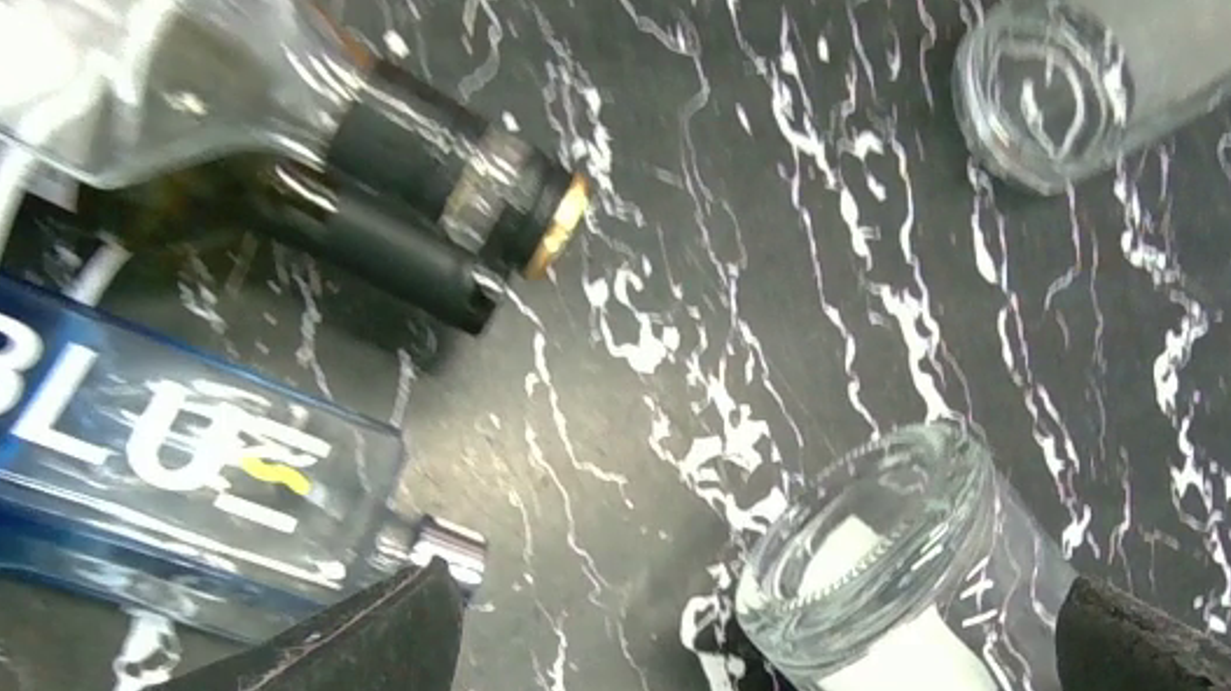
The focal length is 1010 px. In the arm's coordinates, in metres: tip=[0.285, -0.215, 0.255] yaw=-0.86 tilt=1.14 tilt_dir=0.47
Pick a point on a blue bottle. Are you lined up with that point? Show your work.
Blue bottle: at (162, 482)
Going straight down, the gripper lands at: (460, 638)
Gap right in the picture ≈ -0.091 m
Gap up in the picture ≈ 0.036 m
Picture right, in the arm's axes = (cos(yaw), sin(yaw)) = (cos(-0.86), sin(-0.86)) = (0.652, -0.758)
Picture up, in the arm's axes = (-sin(yaw), cos(yaw)) = (0.758, 0.652)
Move = gap right * picture right + gap up * picture up = -0.091 * (0.652, -0.758) + 0.036 * (0.758, 0.652) = (-0.032, 0.092) m
New position = tip + move = (0.285, -0.215) + (-0.032, 0.092) = (0.253, -0.123) m
Distance to move = sqrt((-0.032)^2 + 0.092^2) = 0.097 m
Lined up (within 0.02 m)? 0.097 >= 0.02, so no
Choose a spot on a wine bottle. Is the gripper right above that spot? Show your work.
Wine bottle: at (251, 190)
Going straight down, the gripper lands at: (460, 638)
Gap right in the picture ≈ -0.078 m
Gap up in the picture ≈ 0.128 m
Picture right, in the arm's axes = (cos(yaw), sin(yaw)) = (cos(-0.86), sin(-0.86)) = (0.652, -0.758)
Picture up, in the arm's axes = (-sin(yaw), cos(yaw)) = (0.758, 0.652)
Move = gap right * picture right + gap up * picture up = -0.078 * (0.652, -0.758) + 0.128 * (0.758, 0.652) = (0.046, 0.143) m
New position = tip + move = (0.285, -0.215) + (0.046, 0.143) = (0.331, -0.072) m
Distance to move = sqrt(0.046^2 + 0.143^2) = 0.150 m
Lined up (within 0.02 m)? 0.150 >= 0.02, so no
